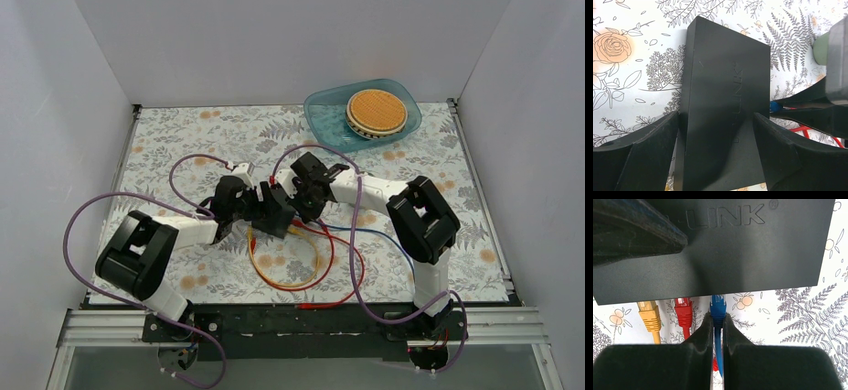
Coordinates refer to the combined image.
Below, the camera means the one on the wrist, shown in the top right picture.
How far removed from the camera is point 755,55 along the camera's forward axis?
0.171m

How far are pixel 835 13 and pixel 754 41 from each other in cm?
27.8

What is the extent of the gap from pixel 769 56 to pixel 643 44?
13.6 centimetres

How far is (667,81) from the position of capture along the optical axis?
0.508 ft

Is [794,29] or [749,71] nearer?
[749,71]

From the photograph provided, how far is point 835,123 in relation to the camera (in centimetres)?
10.5

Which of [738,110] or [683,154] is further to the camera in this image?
[738,110]

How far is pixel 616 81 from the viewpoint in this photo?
0.134 metres

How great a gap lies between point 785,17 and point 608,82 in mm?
254

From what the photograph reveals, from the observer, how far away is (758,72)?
0.172 metres

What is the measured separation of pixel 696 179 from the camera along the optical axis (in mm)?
127

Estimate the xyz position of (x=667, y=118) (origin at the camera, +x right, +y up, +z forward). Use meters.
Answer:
(-0.039, -0.017, 0.123)

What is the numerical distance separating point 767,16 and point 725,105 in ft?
0.526

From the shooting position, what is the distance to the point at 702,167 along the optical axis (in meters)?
0.131

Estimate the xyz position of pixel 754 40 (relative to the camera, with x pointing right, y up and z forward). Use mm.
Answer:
(41, 62, 172)

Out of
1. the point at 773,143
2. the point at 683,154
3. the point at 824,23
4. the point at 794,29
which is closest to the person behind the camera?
the point at 773,143

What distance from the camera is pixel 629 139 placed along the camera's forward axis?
81 millimetres
